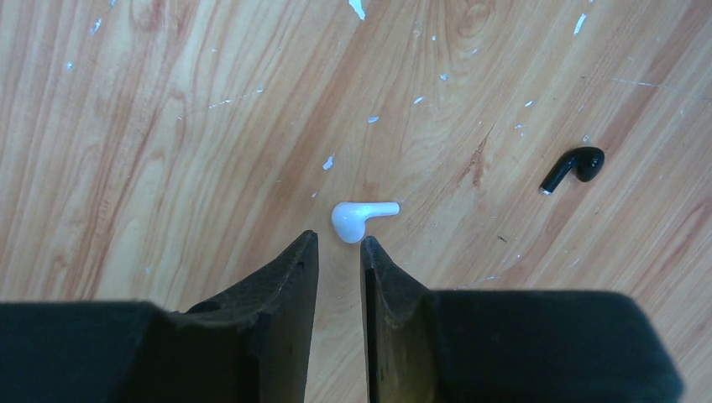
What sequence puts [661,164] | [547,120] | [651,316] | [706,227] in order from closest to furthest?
[547,120]
[661,164]
[706,227]
[651,316]

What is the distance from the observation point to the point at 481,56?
153 millimetres

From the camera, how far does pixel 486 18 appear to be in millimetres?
147

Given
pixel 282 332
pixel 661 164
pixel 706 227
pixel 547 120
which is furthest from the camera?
pixel 706 227

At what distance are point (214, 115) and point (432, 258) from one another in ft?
0.41

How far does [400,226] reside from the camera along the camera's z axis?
175 millimetres

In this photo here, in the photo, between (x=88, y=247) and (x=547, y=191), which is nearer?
(x=88, y=247)

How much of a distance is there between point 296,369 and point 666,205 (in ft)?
0.75

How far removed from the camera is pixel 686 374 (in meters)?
0.28

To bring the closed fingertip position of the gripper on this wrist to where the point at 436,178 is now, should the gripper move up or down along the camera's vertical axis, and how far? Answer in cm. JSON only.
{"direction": "up", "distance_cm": 2.8}

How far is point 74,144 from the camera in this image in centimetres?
13.2

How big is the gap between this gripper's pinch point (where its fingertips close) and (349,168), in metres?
0.03

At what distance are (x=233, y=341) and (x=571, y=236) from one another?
0.20 meters

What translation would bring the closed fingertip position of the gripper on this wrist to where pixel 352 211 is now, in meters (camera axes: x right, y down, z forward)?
(0.006, -0.013, 0.016)

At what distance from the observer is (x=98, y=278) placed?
0.15 meters

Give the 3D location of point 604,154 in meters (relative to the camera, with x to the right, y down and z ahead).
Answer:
(0.122, -0.021, 0.172)

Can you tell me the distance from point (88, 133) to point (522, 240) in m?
0.20

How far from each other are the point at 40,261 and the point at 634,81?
0.912 ft

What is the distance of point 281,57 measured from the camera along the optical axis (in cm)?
13.7

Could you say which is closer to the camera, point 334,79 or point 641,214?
point 334,79

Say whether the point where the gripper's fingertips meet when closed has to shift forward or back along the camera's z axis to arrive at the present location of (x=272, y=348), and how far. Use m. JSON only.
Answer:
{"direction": "back", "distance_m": 0.074}

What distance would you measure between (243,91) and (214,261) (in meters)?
0.08

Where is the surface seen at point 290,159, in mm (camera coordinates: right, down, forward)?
(-26, -17, 151)

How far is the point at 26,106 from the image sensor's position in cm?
12.5

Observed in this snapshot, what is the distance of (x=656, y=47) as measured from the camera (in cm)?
16.9

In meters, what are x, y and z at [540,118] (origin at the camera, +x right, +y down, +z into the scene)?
(0.089, -0.038, 0.170)

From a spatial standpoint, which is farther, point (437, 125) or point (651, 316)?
point (651, 316)
